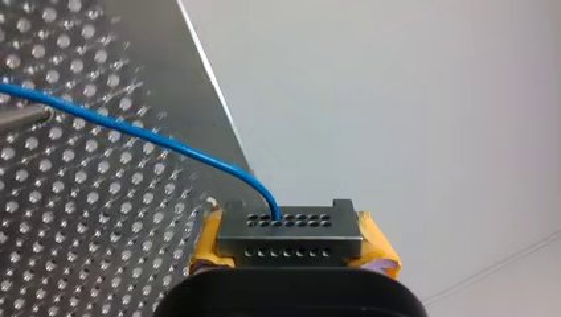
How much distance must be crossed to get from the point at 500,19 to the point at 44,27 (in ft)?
3.701

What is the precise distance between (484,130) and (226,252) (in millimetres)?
1211

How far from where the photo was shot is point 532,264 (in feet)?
4.061

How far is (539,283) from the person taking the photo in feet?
3.815

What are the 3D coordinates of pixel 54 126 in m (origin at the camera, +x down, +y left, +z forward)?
(-0.035, 0.183, 0.322)

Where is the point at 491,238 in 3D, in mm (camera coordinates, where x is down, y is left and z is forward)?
(217, -660, 1261)

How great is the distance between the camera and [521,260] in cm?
127.0

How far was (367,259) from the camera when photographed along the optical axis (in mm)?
112

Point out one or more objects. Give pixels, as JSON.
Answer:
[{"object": "blue cable", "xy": [132, 132]}]

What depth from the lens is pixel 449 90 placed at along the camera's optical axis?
109.7 centimetres

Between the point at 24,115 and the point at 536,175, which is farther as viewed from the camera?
the point at 536,175

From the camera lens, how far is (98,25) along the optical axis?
12.19 inches

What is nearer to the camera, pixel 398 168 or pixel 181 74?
pixel 181 74

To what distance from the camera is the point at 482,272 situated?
1.284 meters

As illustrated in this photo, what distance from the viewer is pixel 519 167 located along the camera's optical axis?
1.213m

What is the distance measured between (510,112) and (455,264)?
0.488 metres

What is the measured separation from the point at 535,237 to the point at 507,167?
28.4 cm

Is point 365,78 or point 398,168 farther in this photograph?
point 398,168
